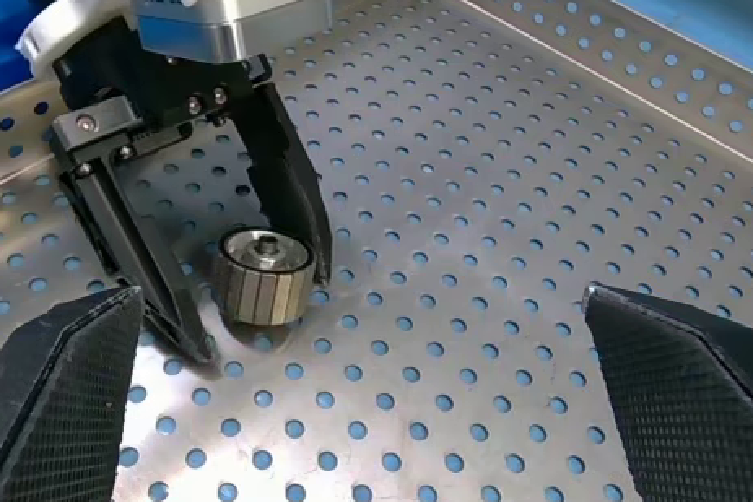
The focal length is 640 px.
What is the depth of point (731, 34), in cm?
39.2
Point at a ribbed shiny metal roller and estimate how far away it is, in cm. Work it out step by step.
Position in the image: (265, 268)
Opposite edges: (217, 269), (311, 285)
Size in the image = √((311 − 217)² + (285 − 269)²) = 95 px
Actual size ≈ 3.3 cm
Distance from the camera = focal length × actual size ÷ size in the image = 640 × 3.3 ÷ 95 = 22.2 cm
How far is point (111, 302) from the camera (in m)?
0.09
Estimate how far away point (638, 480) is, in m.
0.09
